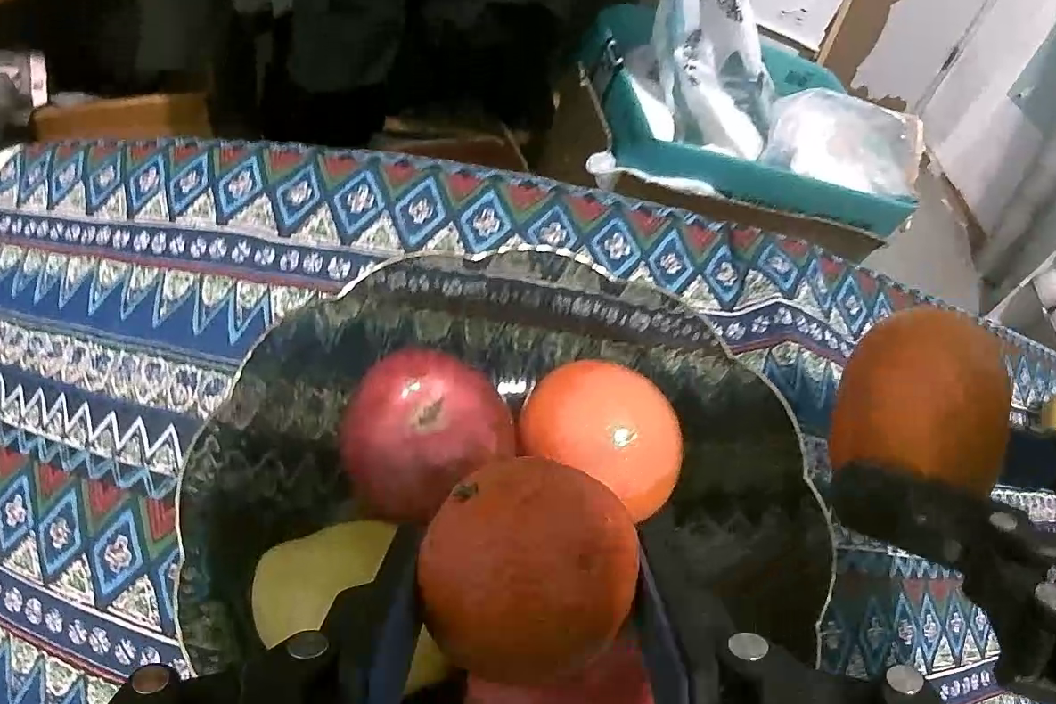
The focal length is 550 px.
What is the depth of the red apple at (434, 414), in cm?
19.8
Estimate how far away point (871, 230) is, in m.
0.491
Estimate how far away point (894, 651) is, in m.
0.206
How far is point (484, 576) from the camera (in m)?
0.090
